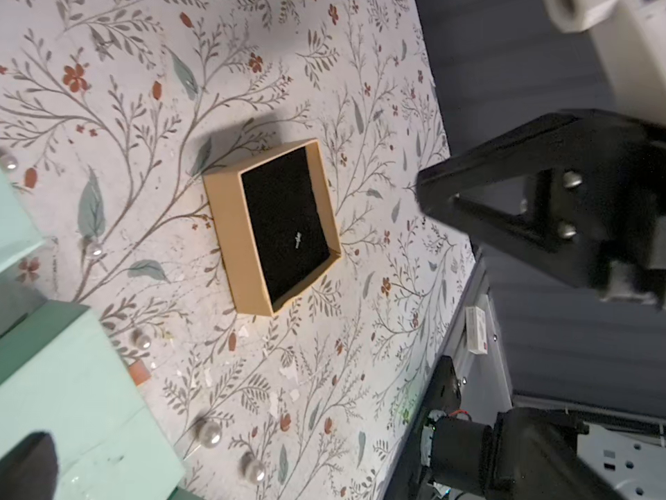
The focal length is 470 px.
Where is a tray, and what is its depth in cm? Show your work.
Location: (223, 234)
Edges: (259, 155), (293, 298)
Size in pixels = sqrt((293 - 259)^2 + (298 - 155)^2) = 147 px
Physical size: about 9.3 cm
Distance from the camera = focal length * physical size / size in pixels = 470 * 9.3 / 147 = 29.7 cm
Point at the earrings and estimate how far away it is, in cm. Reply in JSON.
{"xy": [208, 433], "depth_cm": 26.6}
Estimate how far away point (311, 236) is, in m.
0.336
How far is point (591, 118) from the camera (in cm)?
19.8
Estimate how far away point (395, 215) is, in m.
0.494
